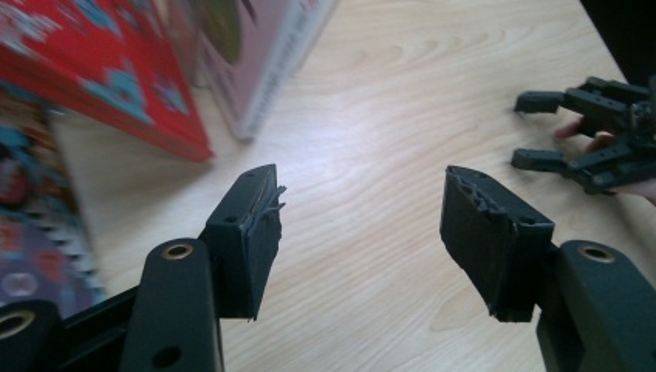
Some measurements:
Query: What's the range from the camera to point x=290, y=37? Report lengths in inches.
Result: about 5.5in
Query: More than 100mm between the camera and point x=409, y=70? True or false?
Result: true
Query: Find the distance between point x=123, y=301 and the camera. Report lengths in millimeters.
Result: about 65mm
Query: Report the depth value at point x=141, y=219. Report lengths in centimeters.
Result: about 19.0cm
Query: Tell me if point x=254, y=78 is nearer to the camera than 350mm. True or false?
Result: true
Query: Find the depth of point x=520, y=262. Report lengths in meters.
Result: about 0.070m
